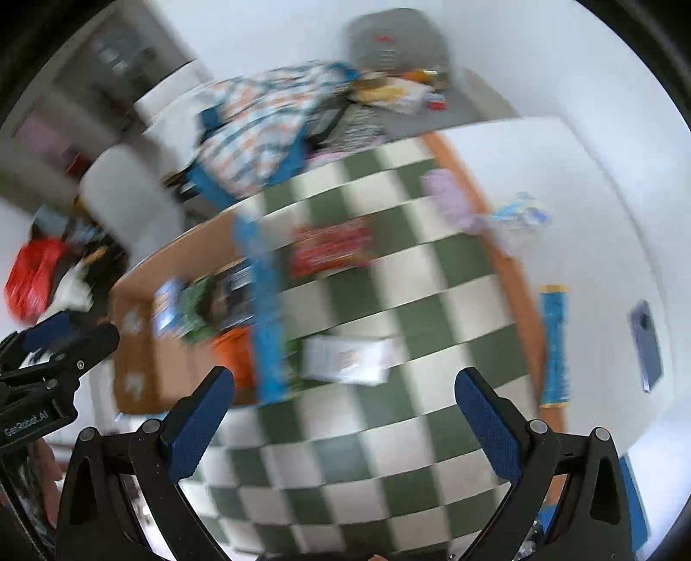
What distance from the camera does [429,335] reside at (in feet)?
1.105

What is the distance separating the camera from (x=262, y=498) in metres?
0.324

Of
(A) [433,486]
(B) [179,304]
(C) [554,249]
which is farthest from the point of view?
(B) [179,304]

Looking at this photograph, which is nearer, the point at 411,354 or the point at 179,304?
the point at 411,354

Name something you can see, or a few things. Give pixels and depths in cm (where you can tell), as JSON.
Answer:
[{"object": "phone", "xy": [646, 345]}, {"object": "long blue strip", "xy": [264, 311], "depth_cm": 29.1}, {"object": "white flat packet", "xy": [346, 358], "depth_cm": 35.1}]

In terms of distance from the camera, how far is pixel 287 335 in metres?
0.382

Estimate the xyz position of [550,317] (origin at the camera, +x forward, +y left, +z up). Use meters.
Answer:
(0.293, -0.293, -0.035)

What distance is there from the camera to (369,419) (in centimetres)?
32.7

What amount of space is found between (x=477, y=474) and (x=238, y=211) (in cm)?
49.1

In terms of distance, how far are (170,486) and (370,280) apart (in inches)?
13.67

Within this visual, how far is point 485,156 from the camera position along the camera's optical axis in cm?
38.1

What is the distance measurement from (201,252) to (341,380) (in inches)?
11.54

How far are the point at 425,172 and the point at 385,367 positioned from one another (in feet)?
1.035

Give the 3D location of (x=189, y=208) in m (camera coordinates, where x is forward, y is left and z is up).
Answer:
(1.085, 0.745, 0.408)

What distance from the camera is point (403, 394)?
0.326m

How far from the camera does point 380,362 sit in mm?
341

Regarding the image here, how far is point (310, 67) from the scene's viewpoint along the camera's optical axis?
0.751 m

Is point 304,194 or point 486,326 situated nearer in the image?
point 486,326
